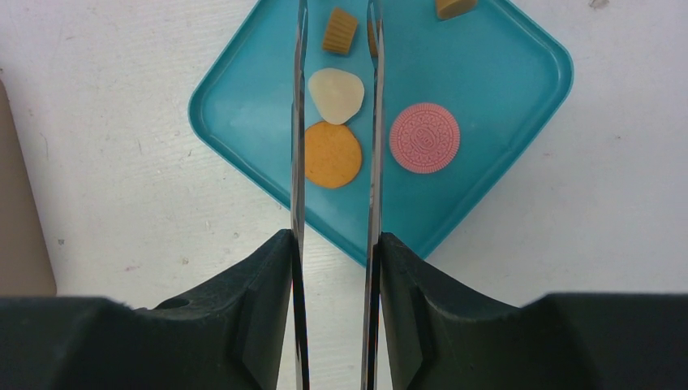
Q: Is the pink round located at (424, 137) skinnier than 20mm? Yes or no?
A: no
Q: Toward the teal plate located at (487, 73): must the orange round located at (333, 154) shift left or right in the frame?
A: right
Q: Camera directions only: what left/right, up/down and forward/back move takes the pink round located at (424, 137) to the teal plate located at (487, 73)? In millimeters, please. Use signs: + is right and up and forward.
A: (+40, +41, -1)
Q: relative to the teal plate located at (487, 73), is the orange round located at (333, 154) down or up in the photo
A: down
